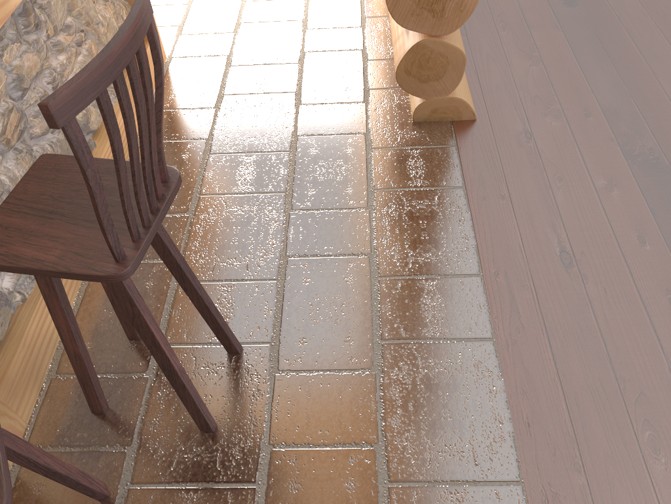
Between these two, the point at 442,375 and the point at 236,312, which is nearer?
the point at 442,375

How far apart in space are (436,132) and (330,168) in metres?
0.59

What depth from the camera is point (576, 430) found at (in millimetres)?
1886

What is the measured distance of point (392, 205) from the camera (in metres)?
2.61

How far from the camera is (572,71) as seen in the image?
324 centimetres

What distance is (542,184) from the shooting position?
2.65m

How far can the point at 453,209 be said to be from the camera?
8.46 feet

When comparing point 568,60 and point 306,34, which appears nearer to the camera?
point 568,60

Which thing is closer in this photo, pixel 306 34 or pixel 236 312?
pixel 236 312

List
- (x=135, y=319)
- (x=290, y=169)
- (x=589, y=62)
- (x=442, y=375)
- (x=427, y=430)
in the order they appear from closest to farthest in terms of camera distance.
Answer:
(x=135, y=319), (x=427, y=430), (x=442, y=375), (x=290, y=169), (x=589, y=62)

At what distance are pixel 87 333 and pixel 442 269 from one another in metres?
1.42

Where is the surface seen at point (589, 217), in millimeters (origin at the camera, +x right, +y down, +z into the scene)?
(1093, -148, 2502)

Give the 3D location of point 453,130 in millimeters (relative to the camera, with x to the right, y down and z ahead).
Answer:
(597, -617, 2948)

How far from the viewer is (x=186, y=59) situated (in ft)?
11.6

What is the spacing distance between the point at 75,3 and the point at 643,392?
8.93ft

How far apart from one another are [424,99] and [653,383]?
167 cm

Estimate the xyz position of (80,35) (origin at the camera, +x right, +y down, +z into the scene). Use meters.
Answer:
(-1.14, -0.97, 2.59)

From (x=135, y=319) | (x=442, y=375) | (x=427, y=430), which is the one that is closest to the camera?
(x=135, y=319)

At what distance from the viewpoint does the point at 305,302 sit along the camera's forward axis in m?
2.28

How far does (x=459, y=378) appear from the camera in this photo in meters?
2.03

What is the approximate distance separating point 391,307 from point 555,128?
54.7 inches

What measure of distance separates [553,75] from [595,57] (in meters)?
0.32

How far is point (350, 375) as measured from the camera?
206cm
